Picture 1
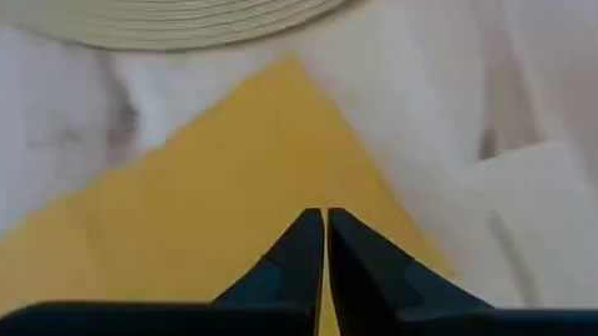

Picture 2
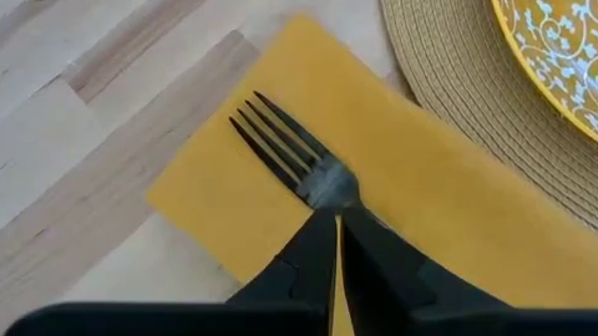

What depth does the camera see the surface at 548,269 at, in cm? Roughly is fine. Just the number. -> 19
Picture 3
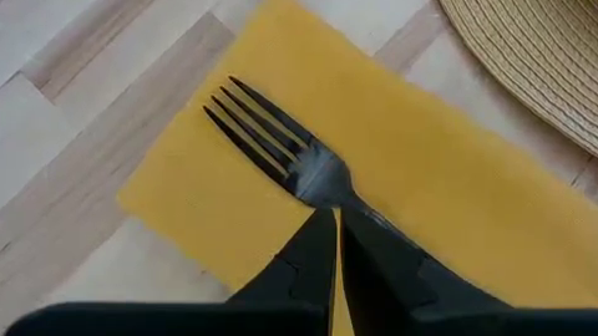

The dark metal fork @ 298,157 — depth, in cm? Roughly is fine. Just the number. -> 17
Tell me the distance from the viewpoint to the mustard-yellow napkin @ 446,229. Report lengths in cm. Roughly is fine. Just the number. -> 17
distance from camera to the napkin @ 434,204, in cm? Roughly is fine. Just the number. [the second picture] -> 19
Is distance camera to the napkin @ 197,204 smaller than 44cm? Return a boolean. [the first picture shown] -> true
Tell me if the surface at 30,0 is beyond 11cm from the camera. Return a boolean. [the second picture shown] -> true
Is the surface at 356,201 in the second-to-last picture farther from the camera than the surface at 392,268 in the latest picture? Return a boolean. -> true
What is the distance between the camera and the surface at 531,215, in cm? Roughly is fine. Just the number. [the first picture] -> 17
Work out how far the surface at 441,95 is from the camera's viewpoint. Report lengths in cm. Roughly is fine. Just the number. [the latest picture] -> 18
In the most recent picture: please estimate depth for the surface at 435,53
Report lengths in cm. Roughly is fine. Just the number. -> 18
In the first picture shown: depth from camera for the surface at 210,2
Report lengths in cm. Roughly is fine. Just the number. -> 21
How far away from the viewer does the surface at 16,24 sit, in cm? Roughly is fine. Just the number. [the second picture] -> 20
